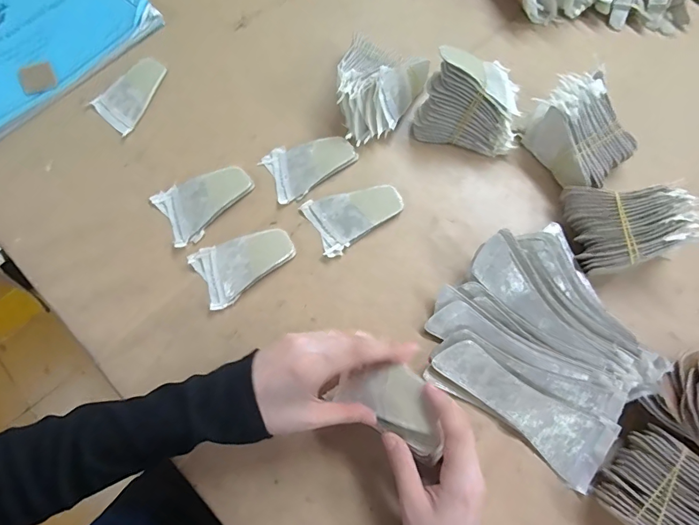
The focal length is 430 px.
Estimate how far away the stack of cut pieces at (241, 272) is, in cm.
42.9
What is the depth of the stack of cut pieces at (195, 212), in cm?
45.2
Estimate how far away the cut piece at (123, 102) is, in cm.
49.1
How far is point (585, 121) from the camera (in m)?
0.426
